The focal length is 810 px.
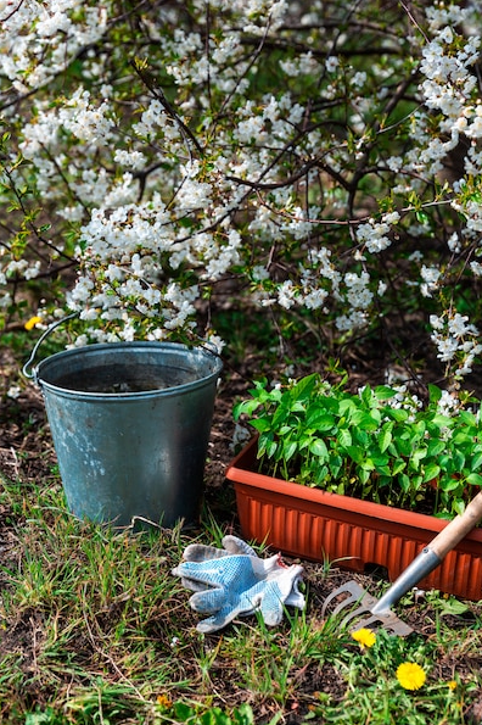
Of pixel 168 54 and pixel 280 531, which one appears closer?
pixel 280 531

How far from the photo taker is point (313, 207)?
3110mm

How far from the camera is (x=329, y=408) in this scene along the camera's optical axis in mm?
2356

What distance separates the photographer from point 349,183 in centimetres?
312

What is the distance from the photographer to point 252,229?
2926 millimetres

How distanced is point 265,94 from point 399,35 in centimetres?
57

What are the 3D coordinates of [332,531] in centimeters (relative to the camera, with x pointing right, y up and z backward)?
(26, -48, -231)

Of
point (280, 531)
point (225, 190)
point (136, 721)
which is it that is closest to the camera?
point (136, 721)

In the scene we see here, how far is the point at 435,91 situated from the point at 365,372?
4.48 feet

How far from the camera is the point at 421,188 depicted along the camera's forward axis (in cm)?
358

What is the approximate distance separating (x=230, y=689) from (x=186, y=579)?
34 centimetres

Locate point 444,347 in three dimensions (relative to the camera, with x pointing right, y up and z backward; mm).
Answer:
(657, 47, -2603)

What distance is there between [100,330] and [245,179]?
72 cm

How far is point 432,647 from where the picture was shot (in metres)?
2.03

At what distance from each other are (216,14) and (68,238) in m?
1.19

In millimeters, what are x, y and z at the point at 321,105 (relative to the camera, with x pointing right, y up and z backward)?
(328, 1040, -3278)

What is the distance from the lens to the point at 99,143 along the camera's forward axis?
9.30ft

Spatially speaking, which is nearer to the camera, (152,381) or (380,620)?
(380,620)

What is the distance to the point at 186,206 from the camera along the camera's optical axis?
273 centimetres

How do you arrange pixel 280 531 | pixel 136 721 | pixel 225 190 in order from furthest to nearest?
pixel 225 190
pixel 280 531
pixel 136 721

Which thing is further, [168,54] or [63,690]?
[168,54]

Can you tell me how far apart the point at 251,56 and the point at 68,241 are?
113 centimetres

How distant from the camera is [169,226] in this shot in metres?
2.93
